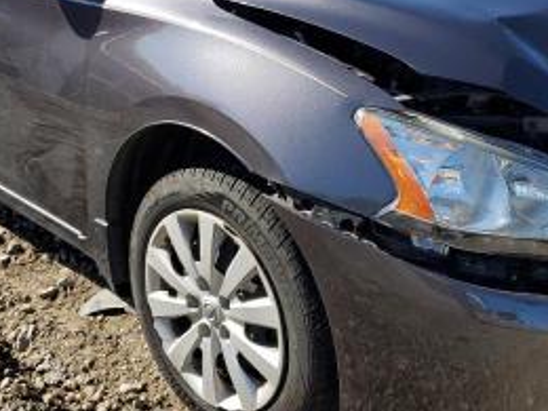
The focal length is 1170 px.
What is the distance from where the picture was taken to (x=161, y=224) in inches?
121

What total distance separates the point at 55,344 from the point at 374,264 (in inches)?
55.4

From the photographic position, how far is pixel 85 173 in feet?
10.8

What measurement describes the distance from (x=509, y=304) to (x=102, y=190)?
4.19ft

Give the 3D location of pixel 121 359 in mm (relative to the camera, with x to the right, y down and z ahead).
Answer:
(-460, 460, 3548)

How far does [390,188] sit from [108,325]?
1.47 metres

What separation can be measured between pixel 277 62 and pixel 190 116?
0.93 ft

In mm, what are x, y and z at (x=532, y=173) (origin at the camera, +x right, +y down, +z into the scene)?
(550, -69, 2505)

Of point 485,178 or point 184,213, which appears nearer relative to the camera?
point 485,178

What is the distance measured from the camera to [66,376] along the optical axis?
3.46 metres

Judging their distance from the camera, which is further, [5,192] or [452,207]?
[5,192]

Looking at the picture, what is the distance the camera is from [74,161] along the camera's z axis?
3318mm

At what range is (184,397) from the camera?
3.23m

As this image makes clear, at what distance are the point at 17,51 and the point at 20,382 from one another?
3.16 ft

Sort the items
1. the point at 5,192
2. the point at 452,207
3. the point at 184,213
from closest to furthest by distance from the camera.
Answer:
the point at 452,207 → the point at 184,213 → the point at 5,192

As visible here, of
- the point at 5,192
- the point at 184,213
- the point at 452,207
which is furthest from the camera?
the point at 5,192

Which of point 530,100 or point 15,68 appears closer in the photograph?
point 530,100

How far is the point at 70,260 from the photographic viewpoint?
412cm

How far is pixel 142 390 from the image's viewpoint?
340 centimetres

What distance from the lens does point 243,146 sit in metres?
2.75

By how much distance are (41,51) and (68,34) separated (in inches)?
5.3

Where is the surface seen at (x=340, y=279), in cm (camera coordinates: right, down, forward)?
(15, 16, 264)
